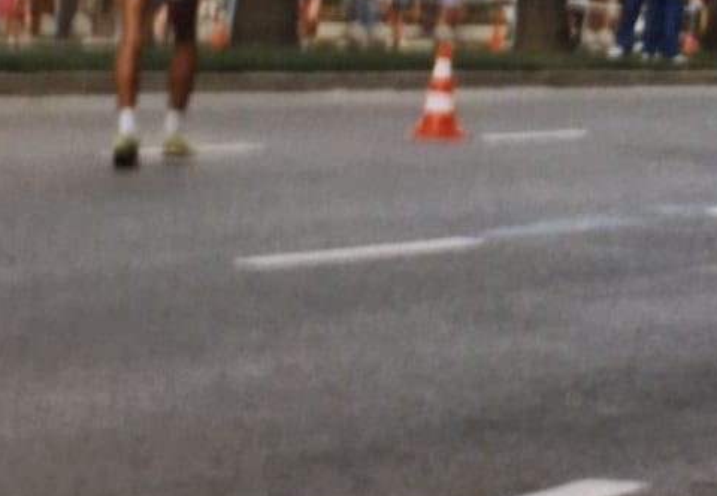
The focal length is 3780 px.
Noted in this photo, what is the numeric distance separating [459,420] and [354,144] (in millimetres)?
11046

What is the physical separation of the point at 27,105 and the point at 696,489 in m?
16.9

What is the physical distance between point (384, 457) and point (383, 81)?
2362 centimetres

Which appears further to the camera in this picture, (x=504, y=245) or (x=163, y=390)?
(x=504, y=245)

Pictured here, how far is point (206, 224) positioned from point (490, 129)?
845cm

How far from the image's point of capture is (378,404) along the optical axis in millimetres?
8636

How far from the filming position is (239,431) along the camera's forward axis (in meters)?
8.07

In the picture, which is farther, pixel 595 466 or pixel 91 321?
pixel 91 321

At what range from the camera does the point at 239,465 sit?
24.8ft

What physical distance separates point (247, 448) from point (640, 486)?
2.82 feet

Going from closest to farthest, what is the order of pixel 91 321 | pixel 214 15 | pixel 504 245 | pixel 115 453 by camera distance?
1. pixel 115 453
2. pixel 91 321
3. pixel 504 245
4. pixel 214 15

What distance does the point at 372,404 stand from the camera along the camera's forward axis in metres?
8.64

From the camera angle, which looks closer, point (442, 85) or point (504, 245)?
point (504, 245)

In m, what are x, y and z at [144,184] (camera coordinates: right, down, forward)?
(-0.88, -0.26, 15.61)

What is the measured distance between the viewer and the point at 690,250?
43.6 ft

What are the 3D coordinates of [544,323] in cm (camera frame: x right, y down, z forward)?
(52, 21, 1059)

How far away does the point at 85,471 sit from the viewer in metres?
7.37

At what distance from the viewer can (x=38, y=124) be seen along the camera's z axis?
2051cm

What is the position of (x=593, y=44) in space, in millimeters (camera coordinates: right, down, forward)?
(3895, -3375, 62486)

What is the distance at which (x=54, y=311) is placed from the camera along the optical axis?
10.4 meters

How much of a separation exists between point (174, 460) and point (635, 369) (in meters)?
2.22

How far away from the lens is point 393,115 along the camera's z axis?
23.6 m

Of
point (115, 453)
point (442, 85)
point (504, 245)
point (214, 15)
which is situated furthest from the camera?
point (214, 15)
